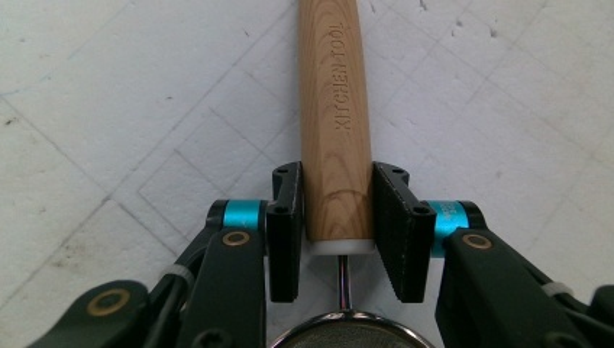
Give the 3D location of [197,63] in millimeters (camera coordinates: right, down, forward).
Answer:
(-40, -41, 117)

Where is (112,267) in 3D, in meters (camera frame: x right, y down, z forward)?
(-0.062, 0.030, 0.100)

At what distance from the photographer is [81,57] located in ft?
0.38

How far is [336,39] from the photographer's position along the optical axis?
89mm

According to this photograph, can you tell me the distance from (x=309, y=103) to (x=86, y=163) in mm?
81

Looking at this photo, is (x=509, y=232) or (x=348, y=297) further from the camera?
(x=509, y=232)

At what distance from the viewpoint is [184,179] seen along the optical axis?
0.352ft

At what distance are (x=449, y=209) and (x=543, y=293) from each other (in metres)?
0.03

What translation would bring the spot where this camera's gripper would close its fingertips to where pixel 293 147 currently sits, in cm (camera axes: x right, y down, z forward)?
(-1.5, -1.6, -0.2)

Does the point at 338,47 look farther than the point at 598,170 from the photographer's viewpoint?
No

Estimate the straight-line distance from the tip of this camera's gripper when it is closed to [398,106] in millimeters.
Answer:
39

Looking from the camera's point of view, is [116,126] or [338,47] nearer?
[338,47]

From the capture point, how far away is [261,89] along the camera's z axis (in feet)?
0.38

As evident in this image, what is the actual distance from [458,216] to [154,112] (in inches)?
4.08

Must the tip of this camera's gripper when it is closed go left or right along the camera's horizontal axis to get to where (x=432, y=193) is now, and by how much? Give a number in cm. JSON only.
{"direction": "right", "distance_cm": 3.3}

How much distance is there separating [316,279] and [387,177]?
0.04 m

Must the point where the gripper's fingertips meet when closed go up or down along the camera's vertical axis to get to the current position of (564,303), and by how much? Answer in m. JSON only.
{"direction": "down", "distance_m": 0.018}

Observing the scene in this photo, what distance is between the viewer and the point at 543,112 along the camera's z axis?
0.383ft

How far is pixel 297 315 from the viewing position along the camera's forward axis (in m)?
0.10

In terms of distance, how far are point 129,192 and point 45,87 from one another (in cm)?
5.2

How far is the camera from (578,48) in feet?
0.40

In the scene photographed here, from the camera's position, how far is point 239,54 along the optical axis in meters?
0.12

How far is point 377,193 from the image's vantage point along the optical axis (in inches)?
3.29

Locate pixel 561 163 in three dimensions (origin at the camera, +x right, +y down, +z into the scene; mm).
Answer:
(92, -4, 112)

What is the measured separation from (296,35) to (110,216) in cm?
9.3
